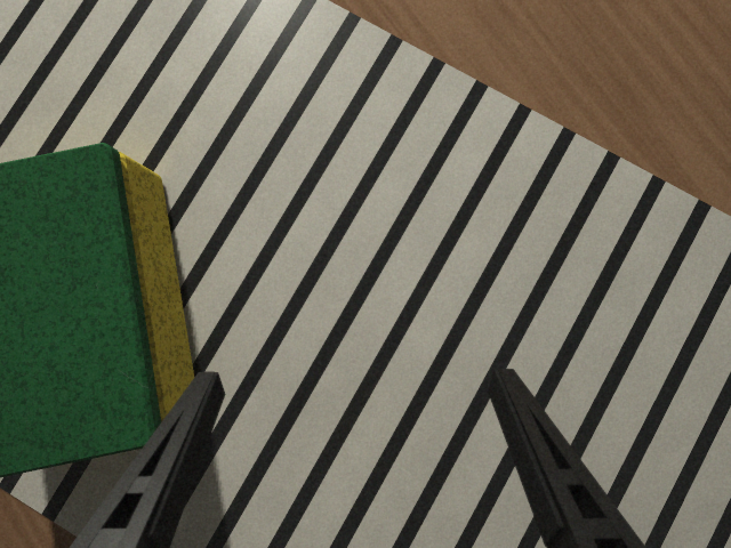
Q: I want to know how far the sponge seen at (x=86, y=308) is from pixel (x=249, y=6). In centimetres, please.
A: 14.3cm
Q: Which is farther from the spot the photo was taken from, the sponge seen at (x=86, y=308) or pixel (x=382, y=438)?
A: pixel (x=382, y=438)
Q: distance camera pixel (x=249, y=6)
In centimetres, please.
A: 15.9cm
